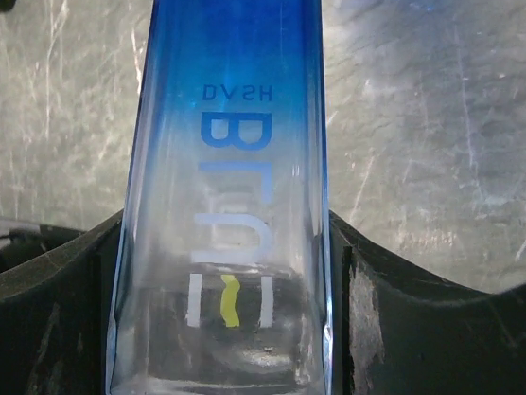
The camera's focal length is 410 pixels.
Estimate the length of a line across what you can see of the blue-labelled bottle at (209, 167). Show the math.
Actual size ≈ 5.8 cm
Opposite edges: (131, 167), (325, 167)
Size in pixels = 325 − 131 = 194 px
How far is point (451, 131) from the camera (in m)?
0.245
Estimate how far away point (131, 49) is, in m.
0.404
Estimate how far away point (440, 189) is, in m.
0.255
